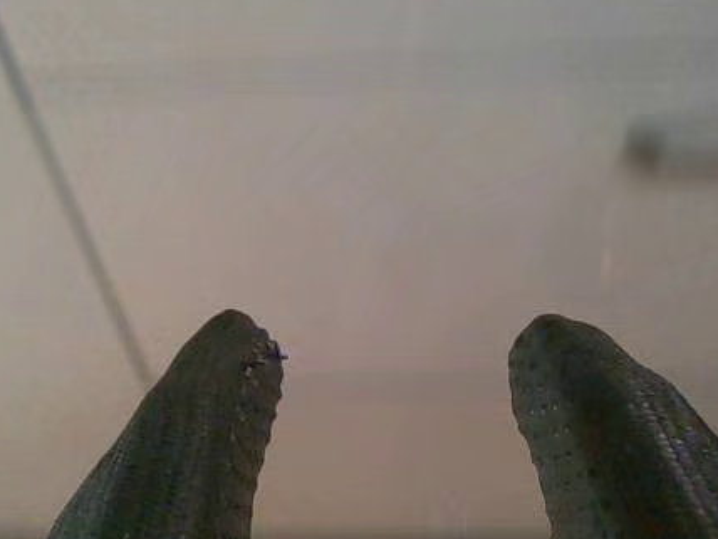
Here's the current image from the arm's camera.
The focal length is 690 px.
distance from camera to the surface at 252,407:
8.4cm
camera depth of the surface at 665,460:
6.7cm
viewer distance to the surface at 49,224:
43.7cm
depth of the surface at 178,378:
7.7cm
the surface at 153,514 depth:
6.1cm
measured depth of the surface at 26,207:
42.8cm
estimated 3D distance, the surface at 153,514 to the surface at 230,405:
1.7cm
